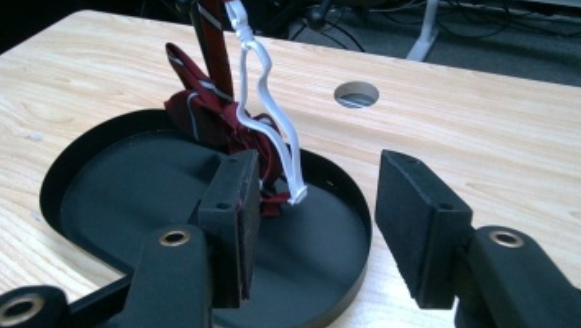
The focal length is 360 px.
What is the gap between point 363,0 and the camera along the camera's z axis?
0.178 meters

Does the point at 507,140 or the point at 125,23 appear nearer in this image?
the point at 507,140

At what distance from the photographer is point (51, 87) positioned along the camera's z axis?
1.548 ft

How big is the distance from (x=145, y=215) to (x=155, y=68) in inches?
9.76

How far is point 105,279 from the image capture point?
0.276m

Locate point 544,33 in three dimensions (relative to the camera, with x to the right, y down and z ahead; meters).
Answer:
(1.107, -0.569, 1.550)

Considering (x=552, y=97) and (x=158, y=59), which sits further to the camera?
(x=158, y=59)

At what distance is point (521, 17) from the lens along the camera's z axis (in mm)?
1634

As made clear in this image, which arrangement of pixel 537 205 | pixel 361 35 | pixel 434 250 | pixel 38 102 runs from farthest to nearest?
pixel 361 35 → pixel 38 102 → pixel 537 205 → pixel 434 250

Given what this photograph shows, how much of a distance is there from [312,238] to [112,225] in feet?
0.569

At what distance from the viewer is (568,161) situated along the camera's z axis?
0.308 metres

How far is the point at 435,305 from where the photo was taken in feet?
0.264

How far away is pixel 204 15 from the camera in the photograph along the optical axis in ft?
0.674

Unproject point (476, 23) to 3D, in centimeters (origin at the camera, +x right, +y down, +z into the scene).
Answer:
(86.7, -65.3, 165.7)

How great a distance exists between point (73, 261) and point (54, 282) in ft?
0.063

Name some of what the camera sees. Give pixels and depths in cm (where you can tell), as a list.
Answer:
- tray (122, 209): 31.8 cm
- tie (205, 110)

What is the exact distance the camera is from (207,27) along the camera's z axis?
0.212 m

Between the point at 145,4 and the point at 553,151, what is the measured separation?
57.53 inches
